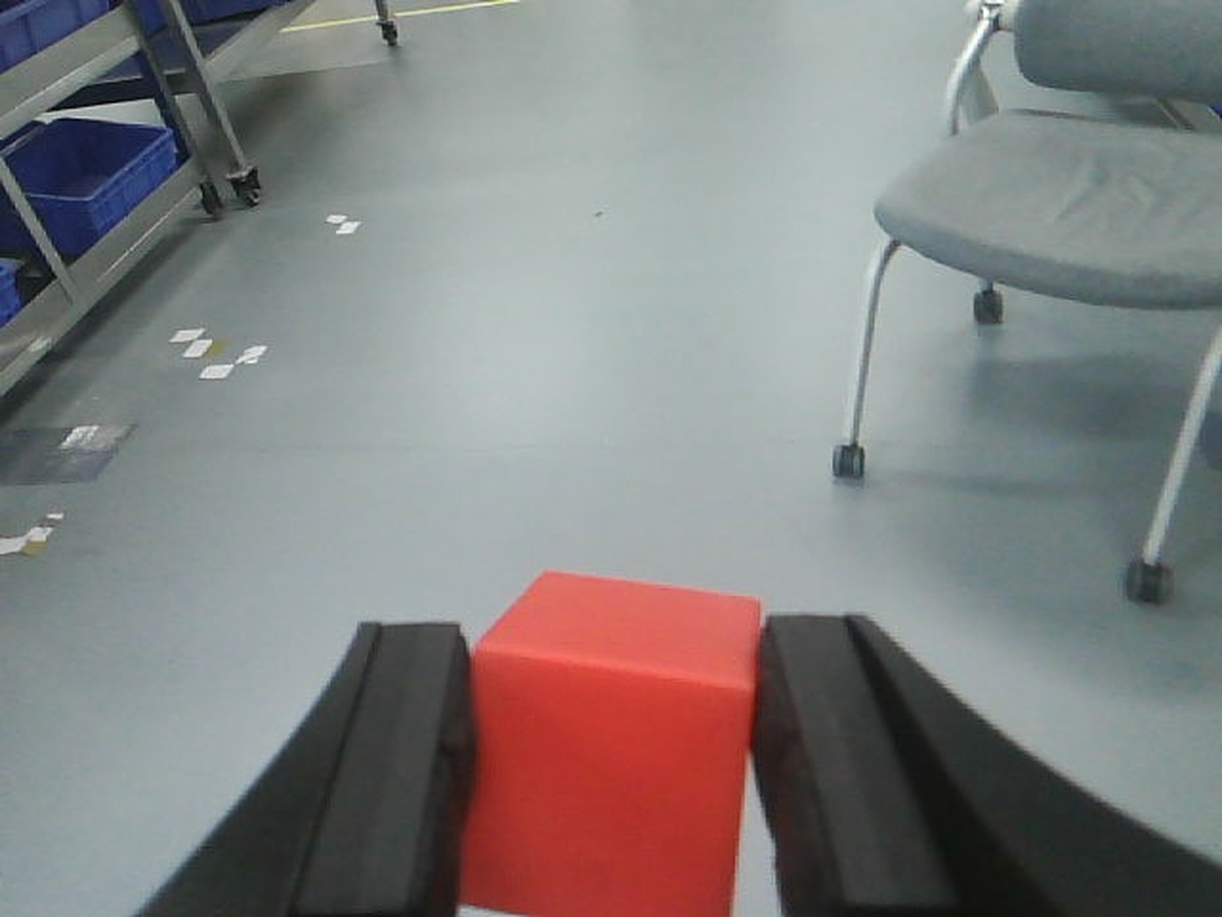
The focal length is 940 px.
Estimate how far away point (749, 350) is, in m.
1.851
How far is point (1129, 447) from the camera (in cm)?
149.0
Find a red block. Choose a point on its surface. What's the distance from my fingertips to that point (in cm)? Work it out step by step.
Where the fingertips would meet: at (612, 666), depth ≈ 12.0 cm
Red block: at (613, 686), depth ≈ 10.5 cm
Forward = object depth - fingertip depth = 10.5 - 12.0 = -1.5 cm
Right of the fingertips ≈ 0.0 cm
Down from the fingertips ≈ -0.2 cm
Straight-line distance = √(forward² + right² + down²) = √((-1.5)² + 0.0² + (-0.2)²) = 1.5 cm
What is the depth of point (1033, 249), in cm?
124.6
